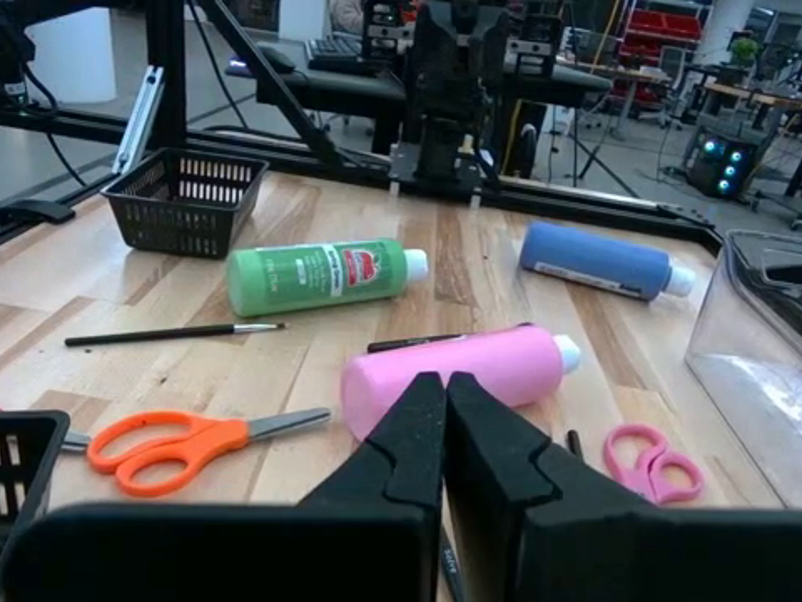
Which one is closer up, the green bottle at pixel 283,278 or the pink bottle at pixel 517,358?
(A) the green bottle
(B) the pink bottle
B
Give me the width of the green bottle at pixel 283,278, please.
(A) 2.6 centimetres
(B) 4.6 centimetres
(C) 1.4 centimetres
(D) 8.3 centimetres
B
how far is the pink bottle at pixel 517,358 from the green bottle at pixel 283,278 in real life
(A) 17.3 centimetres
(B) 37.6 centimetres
A
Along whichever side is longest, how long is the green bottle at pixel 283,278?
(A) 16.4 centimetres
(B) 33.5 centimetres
A
